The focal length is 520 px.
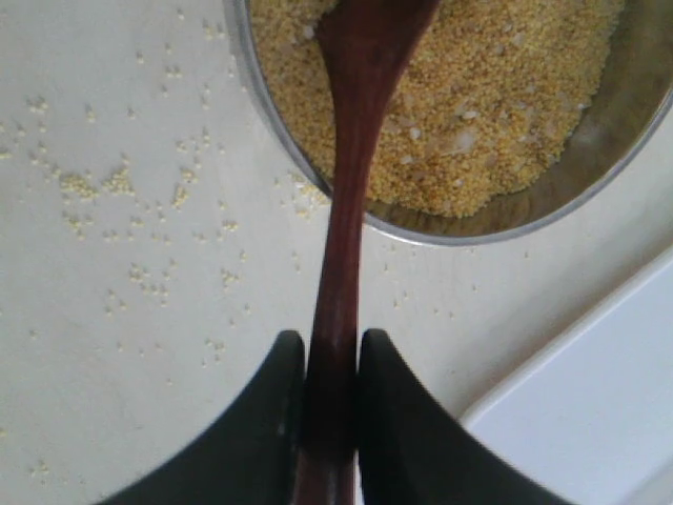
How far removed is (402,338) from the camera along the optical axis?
23.6 centimetres

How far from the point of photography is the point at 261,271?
0.660 ft

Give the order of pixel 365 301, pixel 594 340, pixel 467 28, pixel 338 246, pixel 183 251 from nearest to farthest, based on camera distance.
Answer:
pixel 338 246 → pixel 467 28 → pixel 183 251 → pixel 365 301 → pixel 594 340

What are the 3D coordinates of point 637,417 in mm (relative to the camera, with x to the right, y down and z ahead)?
(185, 113, 318)

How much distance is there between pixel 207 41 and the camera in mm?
167

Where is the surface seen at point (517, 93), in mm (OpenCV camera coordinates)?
(57, -43, 162)

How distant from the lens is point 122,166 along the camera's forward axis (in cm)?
17.1

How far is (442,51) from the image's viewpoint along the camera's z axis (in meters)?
0.153

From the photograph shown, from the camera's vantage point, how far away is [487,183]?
0.537ft

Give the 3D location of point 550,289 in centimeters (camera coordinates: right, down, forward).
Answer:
(10.7, 2.9, 25.8)

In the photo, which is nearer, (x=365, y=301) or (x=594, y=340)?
(x=365, y=301)

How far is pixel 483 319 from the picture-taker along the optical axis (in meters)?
0.249

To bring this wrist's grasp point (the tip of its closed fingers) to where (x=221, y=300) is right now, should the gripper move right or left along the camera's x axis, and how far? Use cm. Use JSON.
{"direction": "left", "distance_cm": 4.3}

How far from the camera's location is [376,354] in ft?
0.337

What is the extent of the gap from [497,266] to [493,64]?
111mm

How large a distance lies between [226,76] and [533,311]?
0.185 m

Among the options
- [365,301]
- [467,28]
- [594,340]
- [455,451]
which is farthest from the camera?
[594,340]

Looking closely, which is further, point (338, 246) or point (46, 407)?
point (46, 407)

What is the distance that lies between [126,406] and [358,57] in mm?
159

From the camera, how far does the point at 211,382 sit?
21.0cm

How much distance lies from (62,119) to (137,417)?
11.5cm

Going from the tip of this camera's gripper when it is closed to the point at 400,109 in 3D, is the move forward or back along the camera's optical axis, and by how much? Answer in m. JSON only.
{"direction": "forward", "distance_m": 0.030}

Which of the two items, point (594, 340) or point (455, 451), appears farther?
point (594, 340)

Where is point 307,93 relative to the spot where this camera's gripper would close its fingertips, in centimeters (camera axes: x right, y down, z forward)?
(-0.6, -6.8, 1.6)

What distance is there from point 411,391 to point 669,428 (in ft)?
1.089

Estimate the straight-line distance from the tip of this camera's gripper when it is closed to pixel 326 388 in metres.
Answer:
0.020

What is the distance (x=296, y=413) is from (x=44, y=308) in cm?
12.6
